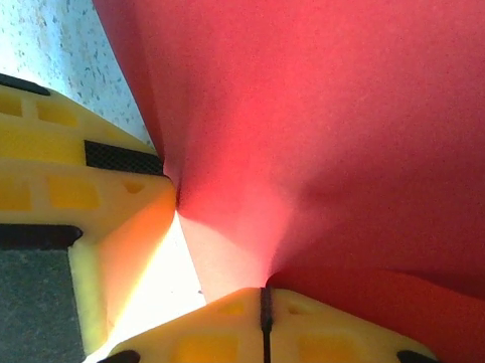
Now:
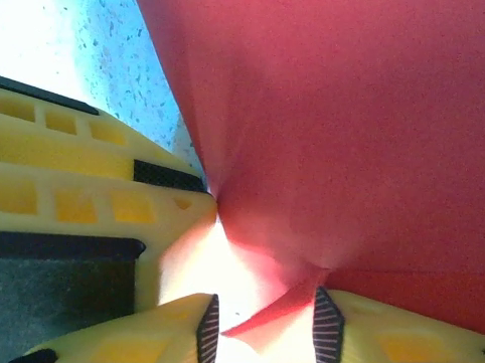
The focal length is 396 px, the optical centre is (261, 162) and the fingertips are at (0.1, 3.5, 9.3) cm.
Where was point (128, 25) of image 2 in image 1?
out of view
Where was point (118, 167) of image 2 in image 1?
[66, 149]
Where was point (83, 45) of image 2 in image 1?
[43, 23]
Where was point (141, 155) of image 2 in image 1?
[93, 135]
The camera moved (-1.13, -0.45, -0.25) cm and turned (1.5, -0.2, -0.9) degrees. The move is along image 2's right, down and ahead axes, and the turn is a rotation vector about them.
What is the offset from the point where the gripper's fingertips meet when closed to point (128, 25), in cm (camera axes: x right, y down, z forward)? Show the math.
In image 1: out of view, so can't triangulate
Depth by eye ≈ 12.2 cm
Right of the camera = (x - centre x) · depth / focal length = (128 - 261) · 12.2 / 396 = -4.1 cm
Down from the camera = (y - centre y) · depth / focal length = (25 - 162) · 12.2 / 396 = -4.2 cm
Offset = (right, down, depth) - fingertips = (-4.1, -4.2, 12.2) - (0.1, 3.5, 9.3) = (-4.2, -7.7, 2.9) cm
Is that point where the fingertips would close? no
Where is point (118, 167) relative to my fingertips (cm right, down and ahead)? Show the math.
In image 1: (66, 149)
Lens distortion: small
Corrected for the turn = (66, 149) rotated by (-1.5, 0.2, 0.9) degrees = (68, 156)
Parallax in x = 68 - 118 = -50 px
Pixels from centre = 68 - 261 = -193 px
Depth = (focal length · move right - pixels from centre · move ahead) / parallax = (396 · (-1.13) - (-193) · (-0.25)) / (-50) = (-447.48 - 48.25) / (-50) = -495.73 / (-50) = 9.9 cm
Right of the camera = (x - centre x) · depth / focal length = (118 - 261) · 9.9 / 396 = -3.6 cm
Down from the camera = (y - centre y) · depth / focal length = (167 - 162) · 9.9 / 396 = 0.1 cm
Offset = (right, down, depth) - fingertips = (-3.6, 0.1, 9.9) - (0.1, 3.5, 9.3) = (-3.7, -3.4, 0.6) cm
Is that point where the fingertips would close? no
